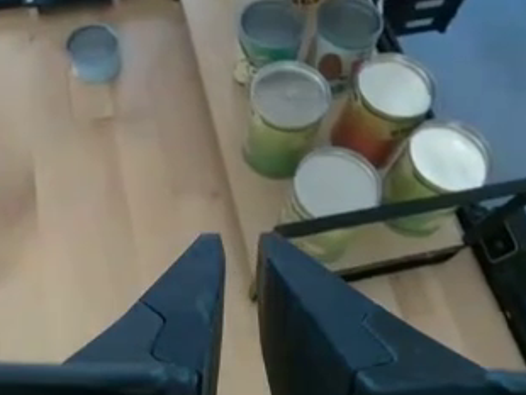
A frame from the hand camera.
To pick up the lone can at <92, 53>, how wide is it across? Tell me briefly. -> Looks like 5.9cm.
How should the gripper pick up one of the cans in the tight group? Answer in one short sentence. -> Lower the open jaws around its sides, close them gently, and lift straight up so the neighbours aren't knocked.
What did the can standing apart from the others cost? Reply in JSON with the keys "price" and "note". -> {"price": null, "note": "The photo doesn't show what the can cost, so I can't tell."}
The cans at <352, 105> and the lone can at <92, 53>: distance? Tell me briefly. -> That's roughly 30.3cm.
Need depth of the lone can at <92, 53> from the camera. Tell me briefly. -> 63.4cm.
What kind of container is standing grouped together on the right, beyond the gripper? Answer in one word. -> Cans
